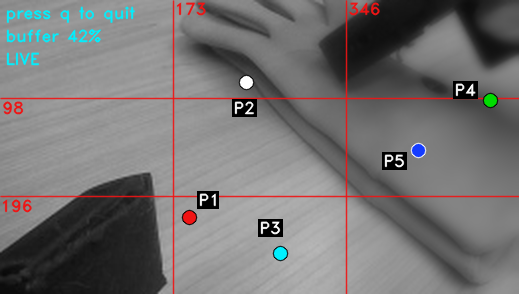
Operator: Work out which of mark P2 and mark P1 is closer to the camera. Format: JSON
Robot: {"result": "mark P1"}
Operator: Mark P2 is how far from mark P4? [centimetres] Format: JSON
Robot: {"result_cm": 15.5}
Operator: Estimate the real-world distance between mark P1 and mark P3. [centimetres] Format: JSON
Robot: {"result_cm": 4.4}
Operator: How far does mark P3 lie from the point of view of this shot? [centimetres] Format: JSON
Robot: {"result_cm": 17.5}
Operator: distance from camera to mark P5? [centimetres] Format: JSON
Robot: {"result_cm": 18.8}
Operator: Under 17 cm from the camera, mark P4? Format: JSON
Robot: {"result": false}
